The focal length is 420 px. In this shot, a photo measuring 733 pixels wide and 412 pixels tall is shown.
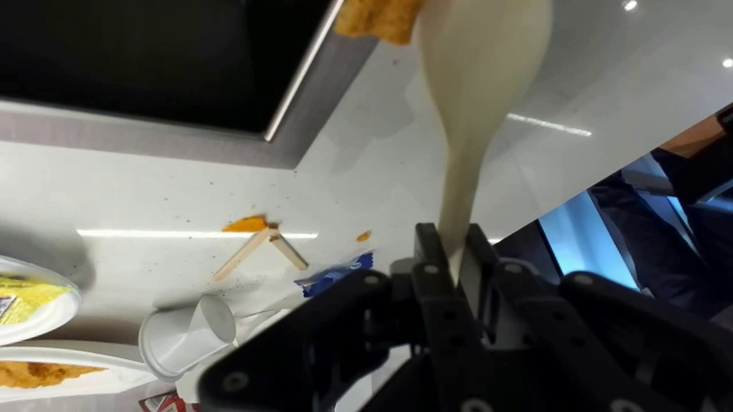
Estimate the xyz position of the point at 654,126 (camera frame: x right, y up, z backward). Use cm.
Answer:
(14.7, 4.2, -21.8)

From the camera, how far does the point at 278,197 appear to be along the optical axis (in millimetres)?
196

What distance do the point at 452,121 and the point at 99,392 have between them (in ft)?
1.524

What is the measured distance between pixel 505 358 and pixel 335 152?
10.9cm

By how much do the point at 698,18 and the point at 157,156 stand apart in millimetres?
199

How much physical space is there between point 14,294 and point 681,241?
5.737ft

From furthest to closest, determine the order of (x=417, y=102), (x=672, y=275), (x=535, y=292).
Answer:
(x=672, y=275), (x=417, y=102), (x=535, y=292)

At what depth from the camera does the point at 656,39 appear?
156mm

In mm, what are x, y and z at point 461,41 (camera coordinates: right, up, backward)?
(27, 50, -126)

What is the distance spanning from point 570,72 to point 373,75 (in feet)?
0.263

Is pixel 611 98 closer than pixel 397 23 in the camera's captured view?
No

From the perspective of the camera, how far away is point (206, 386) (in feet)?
0.263

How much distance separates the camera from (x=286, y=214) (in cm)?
21.2

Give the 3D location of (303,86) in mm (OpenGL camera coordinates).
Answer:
(-21, 39, -135)

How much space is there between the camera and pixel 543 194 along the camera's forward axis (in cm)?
26.7

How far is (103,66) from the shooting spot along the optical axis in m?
0.116

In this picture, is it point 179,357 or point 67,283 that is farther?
point 179,357

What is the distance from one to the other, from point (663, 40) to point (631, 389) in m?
0.142

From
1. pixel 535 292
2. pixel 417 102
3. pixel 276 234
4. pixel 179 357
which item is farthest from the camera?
pixel 179 357

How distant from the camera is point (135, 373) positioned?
1.304 ft

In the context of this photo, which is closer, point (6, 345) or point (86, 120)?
point (86, 120)

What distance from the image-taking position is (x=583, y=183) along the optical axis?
0.266 metres

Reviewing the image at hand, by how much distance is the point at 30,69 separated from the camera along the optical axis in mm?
111
